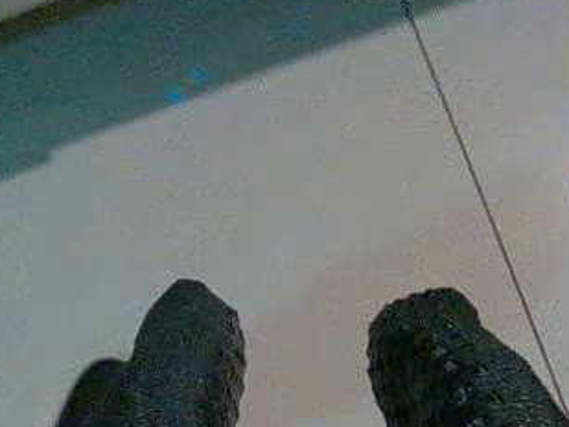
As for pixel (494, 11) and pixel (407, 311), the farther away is pixel (494, 11).
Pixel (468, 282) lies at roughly 0.630 metres from the camera.
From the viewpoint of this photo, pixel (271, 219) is 0.660 metres away.
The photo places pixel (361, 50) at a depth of 0.689 metres.
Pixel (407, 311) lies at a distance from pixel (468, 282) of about 0.558 metres.
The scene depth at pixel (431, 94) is 0.672 metres.
